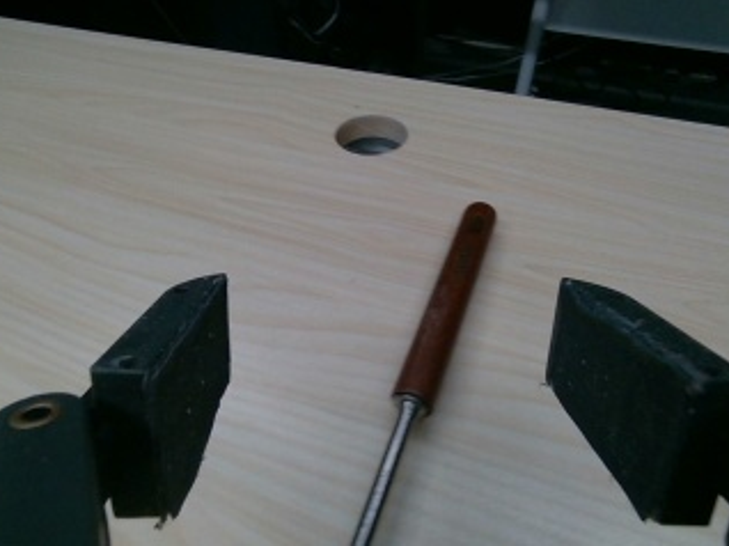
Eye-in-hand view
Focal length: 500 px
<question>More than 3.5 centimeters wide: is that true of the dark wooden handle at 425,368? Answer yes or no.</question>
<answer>No.</answer>
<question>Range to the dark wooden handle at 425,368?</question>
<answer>19.4 centimeters from the camera.</answer>
